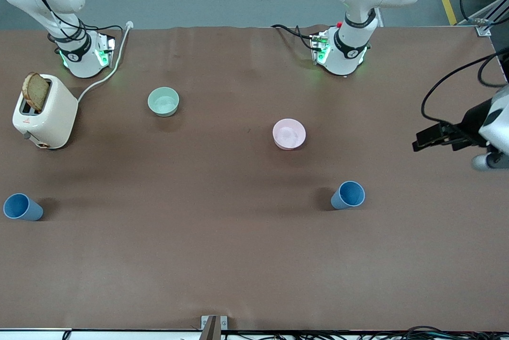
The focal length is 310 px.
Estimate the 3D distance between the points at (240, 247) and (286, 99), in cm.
61.2
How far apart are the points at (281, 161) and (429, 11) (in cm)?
233.2
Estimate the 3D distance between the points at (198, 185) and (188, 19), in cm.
183.5
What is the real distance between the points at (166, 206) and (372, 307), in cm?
73.8
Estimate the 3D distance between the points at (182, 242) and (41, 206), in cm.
51.8
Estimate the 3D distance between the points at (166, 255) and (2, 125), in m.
0.841
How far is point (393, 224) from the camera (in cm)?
106.2
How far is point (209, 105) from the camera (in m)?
1.242
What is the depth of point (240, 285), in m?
1.002
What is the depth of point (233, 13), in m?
2.500
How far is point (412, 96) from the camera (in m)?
1.239
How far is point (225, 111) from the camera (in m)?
1.230
